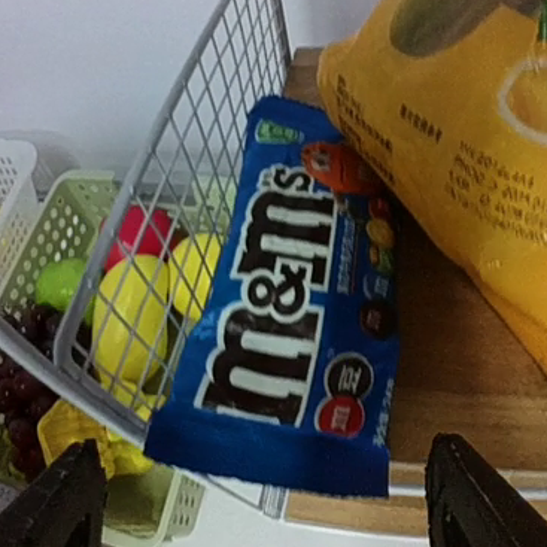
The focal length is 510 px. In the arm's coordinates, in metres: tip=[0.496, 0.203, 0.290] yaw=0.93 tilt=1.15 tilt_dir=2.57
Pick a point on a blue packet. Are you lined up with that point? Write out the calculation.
Blue packet: at (282, 392)
Where the gripper would land if lowered vertically: (285, 491)
Error right in the picture: about 0.000 m
Error up in the picture: about 0.026 m
Picture right, in the arm's axes = (cos(yaw), sin(yaw)) = (cos(0.93), sin(0.93)) = (0.598, 0.802)
Picture up, in the arm's axes = (-sin(yaw), cos(yaw)) = (-0.802, 0.598)
Move = error right * picture right + error up * picture up = 0.000 * (0.598, 0.802) + 0.026 * (-0.802, 0.598) = (-0.021, 0.016) m
Goal = tip + move = (0.496, 0.203) + (-0.021, 0.016) = (0.475, 0.219) m
Length of the move = sqrt((-0.021)^2 + 0.016^2) = 0.026 m
Lined up (within 0.02 m)? 0.026 >= 0.02, so no
